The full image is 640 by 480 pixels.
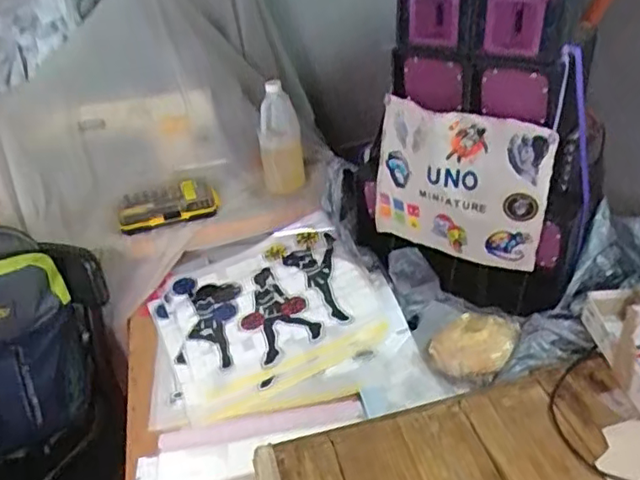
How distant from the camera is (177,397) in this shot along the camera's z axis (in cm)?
100.2

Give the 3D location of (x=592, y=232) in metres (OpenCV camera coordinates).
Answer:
(0.452, -0.012, 1.008)

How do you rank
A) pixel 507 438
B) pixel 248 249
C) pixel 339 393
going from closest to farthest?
pixel 507 438 < pixel 339 393 < pixel 248 249

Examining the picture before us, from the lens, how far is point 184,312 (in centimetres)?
117.1

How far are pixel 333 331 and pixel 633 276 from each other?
0.51 m

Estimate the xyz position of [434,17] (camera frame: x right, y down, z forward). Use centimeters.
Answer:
(16.7, -32.4, 88.5)

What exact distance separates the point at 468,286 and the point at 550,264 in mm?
163

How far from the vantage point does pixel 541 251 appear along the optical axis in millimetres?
968

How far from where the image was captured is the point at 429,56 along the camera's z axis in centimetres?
92.0

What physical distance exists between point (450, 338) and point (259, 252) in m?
0.46

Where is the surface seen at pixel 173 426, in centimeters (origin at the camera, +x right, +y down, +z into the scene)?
(-23.3, 29.6, 96.3)

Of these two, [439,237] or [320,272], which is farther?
[320,272]

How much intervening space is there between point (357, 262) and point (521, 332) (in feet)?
1.08

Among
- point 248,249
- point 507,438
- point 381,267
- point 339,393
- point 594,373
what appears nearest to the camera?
point 507,438

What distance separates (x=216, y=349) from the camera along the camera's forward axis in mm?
1078

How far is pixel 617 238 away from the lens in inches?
42.23

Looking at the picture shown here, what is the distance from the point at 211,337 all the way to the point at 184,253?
0.21 metres

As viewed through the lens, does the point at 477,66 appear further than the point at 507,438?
Yes

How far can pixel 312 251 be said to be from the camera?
4.028 ft

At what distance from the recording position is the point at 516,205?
0.94m

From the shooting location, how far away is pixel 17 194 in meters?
1.36

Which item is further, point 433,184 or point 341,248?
point 341,248

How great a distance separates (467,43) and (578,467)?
585mm
